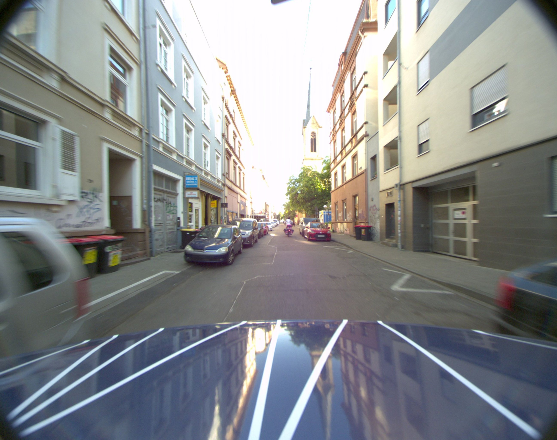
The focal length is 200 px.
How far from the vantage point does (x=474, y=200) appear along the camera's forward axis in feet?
23.6

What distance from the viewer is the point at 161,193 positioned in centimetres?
922

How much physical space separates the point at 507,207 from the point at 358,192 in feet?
34.5

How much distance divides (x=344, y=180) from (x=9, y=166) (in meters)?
20.6

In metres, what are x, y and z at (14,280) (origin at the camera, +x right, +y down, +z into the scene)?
(-1.90, 0.41, 1.40)

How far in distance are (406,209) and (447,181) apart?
2.53 m

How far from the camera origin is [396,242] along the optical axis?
10646 millimetres

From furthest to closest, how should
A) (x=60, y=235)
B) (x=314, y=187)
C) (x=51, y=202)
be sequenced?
(x=314, y=187) → (x=60, y=235) → (x=51, y=202)

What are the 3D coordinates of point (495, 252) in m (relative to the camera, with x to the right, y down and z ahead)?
(6.30, 0.89, 5.72)

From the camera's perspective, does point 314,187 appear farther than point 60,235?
Yes

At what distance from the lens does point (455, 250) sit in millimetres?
9256

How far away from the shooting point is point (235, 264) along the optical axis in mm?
7821

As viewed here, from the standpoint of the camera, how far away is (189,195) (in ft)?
35.4

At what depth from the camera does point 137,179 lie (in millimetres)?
7564

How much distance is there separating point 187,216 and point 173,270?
5.36 metres

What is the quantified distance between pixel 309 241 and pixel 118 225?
11.3 meters

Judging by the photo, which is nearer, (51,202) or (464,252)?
(51,202)

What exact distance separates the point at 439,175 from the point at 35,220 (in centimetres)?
1237

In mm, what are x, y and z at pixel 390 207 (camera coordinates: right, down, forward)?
(6623, -855, 11702)

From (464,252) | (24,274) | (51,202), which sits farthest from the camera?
(464,252)

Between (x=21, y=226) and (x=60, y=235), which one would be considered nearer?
(x=21, y=226)

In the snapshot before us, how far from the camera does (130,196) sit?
7.39 meters

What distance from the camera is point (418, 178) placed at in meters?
8.89
